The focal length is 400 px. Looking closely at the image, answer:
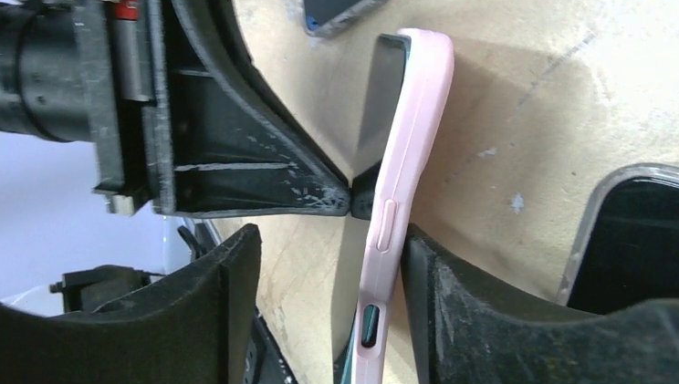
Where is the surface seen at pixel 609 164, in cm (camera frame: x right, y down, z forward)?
(7.8, -0.8, 11.5)

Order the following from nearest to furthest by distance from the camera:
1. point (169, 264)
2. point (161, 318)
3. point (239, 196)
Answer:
point (161, 318), point (239, 196), point (169, 264)

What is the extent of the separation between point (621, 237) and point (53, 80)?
0.652ft

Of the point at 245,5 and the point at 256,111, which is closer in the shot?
the point at 256,111

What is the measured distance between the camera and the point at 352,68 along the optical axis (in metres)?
0.210

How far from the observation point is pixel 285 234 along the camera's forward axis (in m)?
0.303

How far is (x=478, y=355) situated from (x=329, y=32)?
0.625 feet

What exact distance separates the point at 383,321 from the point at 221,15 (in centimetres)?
14.1

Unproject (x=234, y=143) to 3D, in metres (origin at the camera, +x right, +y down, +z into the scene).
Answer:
(-0.045, -0.021, 0.170)

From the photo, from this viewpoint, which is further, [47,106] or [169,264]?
[169,264]

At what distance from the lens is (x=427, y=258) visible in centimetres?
10.7

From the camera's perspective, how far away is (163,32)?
143 millimetres

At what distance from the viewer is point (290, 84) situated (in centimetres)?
26.8

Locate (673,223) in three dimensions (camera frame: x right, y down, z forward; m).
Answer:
(0.081, 0.008, 0.096)

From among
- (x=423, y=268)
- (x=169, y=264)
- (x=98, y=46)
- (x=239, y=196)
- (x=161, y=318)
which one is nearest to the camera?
(x=161, y=318)

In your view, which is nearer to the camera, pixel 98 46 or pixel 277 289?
pixel 98 46

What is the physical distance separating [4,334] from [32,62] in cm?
15.5

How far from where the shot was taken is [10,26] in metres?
0.149

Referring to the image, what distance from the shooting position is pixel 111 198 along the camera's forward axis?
15.3 cm

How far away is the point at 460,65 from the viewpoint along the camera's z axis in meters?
0.154

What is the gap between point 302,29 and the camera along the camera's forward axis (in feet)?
0.813

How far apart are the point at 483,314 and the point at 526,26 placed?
0.345 feet
